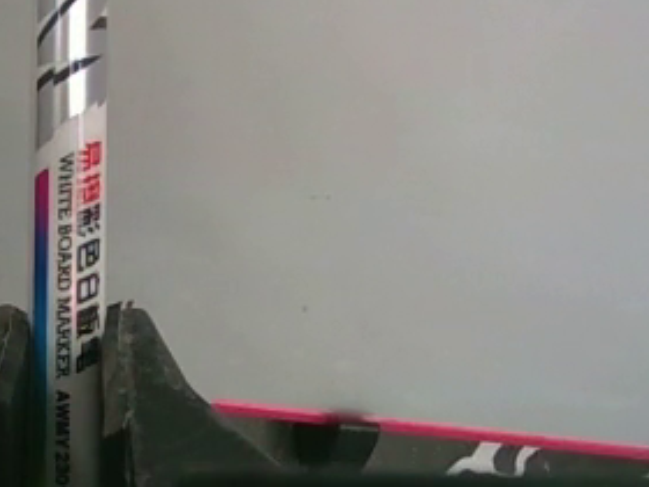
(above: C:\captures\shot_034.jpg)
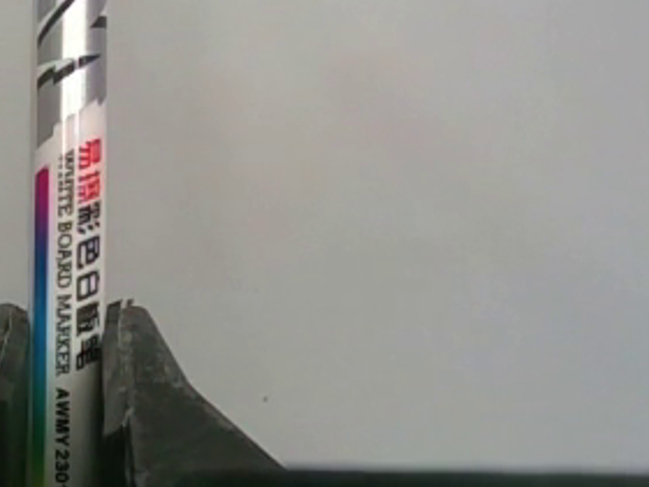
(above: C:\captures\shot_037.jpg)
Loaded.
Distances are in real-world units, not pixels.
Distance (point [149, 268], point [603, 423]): 0.163 m
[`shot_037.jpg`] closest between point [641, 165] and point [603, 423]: Point [641, 165]
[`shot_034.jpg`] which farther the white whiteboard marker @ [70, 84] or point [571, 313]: Point [571, 313]
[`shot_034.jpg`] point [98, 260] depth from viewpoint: 0.129 m
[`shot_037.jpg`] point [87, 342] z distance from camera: 0.127 m
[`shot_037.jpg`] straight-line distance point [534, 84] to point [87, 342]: 0.190 m
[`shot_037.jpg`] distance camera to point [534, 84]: 0.287 m
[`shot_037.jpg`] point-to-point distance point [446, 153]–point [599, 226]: 0.054 m
